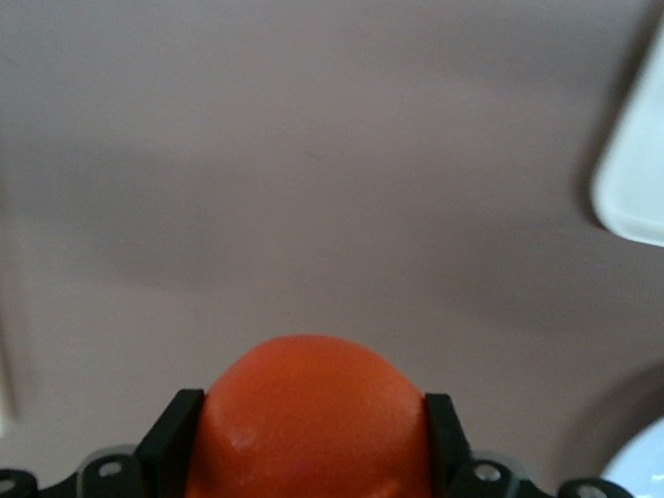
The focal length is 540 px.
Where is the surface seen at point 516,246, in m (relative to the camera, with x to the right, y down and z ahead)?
(0.112, -0.002, 0.324)

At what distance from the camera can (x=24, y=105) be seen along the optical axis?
11.74 inches

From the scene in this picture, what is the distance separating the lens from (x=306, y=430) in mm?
131

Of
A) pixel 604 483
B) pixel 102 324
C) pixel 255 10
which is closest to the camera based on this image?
pixel 604 483

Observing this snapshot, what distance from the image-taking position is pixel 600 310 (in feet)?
1.122

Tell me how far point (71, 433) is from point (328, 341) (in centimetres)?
34.4

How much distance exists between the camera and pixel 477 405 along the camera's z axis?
0.384m

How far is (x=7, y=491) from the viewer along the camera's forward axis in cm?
10.6

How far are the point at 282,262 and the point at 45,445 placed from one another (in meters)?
0.254

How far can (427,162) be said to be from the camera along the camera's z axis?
30.2cm

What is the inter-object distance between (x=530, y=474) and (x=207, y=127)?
347 mm

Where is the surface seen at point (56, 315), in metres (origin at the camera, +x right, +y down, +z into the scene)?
(-0.183, 0.044, 0.365)

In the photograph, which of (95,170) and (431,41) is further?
(95,170)

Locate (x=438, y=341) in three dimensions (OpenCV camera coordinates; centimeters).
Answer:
(7.1, 6.1, 36.0)

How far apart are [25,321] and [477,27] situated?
13.32 inches

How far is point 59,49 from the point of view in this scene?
283 millimetres

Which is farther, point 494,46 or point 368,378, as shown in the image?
point 494,46

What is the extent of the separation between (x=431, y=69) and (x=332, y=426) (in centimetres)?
20.7

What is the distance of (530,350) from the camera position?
14.16 inches

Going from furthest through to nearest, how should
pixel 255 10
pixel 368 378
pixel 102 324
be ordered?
pixel 102 324, pixel 255 10, pixel 368 378

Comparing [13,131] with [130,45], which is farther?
[13,131]

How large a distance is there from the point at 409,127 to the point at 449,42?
0.159 feet

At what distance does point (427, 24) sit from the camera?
0.878 feet
